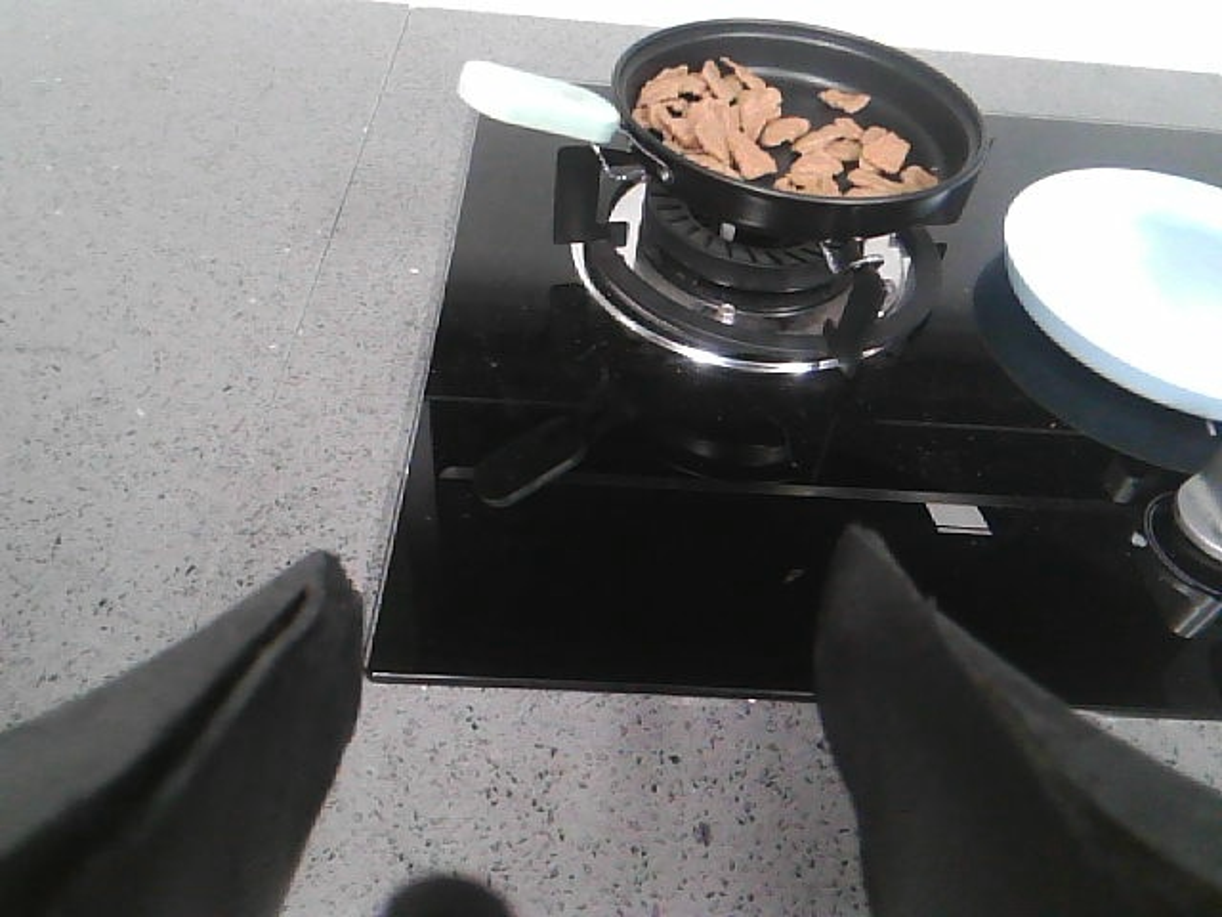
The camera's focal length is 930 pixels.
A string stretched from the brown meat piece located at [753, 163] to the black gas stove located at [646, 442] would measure 13.0 centimetres.
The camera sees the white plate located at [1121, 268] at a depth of 48.8 centimetres.
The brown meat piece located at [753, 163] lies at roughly 40.4 centimetres from the camera.
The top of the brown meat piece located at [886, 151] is 7.7 centimetres above the counter.
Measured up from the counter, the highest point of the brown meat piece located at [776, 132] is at 7.4 centimetres.
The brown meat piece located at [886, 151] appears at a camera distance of 41.5 centimetres.
